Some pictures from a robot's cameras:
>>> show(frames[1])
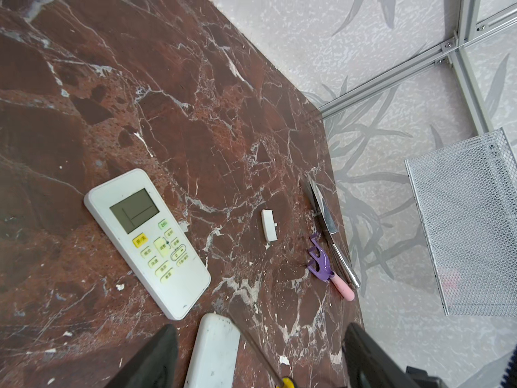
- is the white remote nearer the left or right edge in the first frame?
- Left.
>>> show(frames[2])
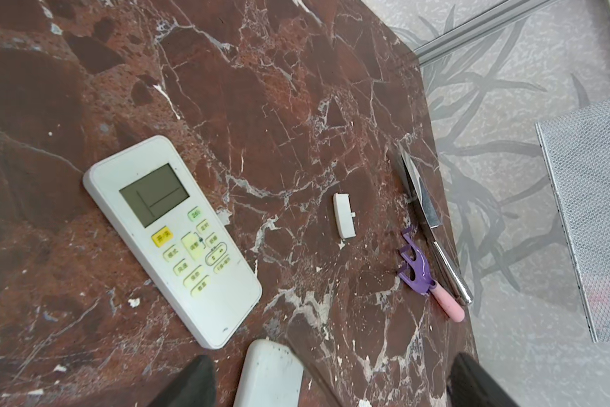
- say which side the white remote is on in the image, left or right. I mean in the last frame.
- Left.
